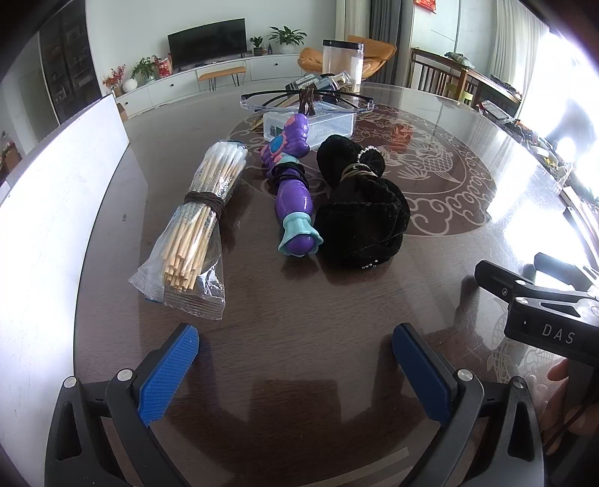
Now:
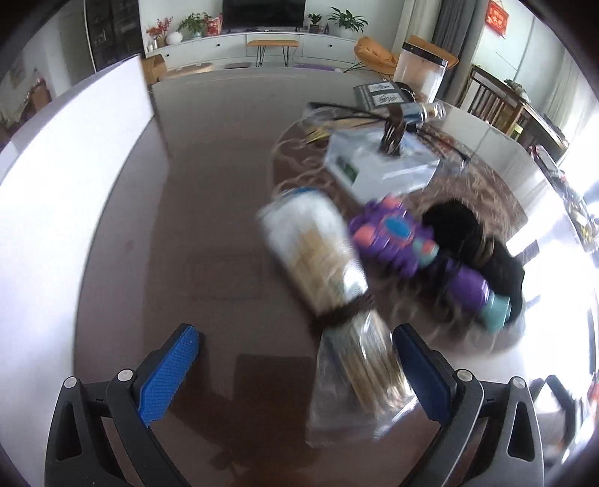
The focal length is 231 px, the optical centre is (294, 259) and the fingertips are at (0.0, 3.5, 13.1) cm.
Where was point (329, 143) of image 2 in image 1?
[264, 121]
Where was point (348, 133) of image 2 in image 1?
[276, 111]
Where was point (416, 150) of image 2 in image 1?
[331, 109]
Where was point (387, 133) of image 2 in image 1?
[301, 100]
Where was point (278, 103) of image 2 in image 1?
[228, 112]
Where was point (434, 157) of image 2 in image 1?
[347, 110]
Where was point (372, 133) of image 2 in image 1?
[295, 107]
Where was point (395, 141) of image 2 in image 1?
[307, 103]
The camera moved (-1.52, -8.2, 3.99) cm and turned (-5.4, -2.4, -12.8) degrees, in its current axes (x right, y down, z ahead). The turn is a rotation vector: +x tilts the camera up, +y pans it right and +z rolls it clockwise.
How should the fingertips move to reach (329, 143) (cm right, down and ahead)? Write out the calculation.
Same point in image 1: (264, 121)
Lens distortion: too large to triangulate
Depth ≈ 16.8 cm
Right of the camera ≈ 2.9 cm
Down from the camera ≈ -9.4 cm
Offset = (right, down, depth) - fingertips = (2.9, -9.4, 16.8) - (0.0, 3.5, 13.1) = (2.9, -12.9, 3.7) cm
Would the fingertips close on that exact spot? no
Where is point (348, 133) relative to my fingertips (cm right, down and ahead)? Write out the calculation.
Same point in image 1: (276, 111)
Lens distortion: too large to triangulate
Depth ≈ 15.8 cm
Right of the camera ≈ 4.2 cm
Down from the camera ≈ -9.9 cm
Offset = (right, down, depth) - fingertips = (4.2, -9.9, 15.8) - (0.0, 3.5, 13.1) = (4.2, -13.4, 2.7) cm
Would the fingertips close on that exact spot? no
